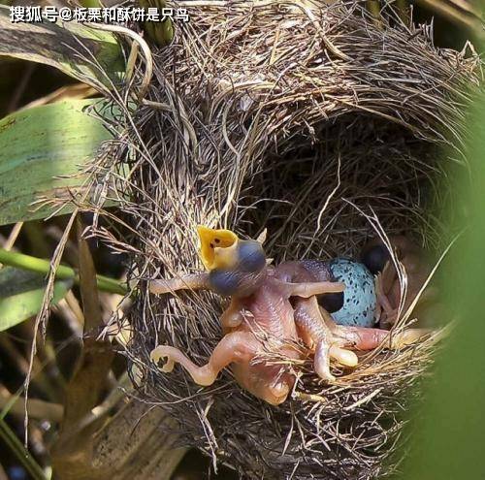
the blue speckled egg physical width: 1.0 cm.
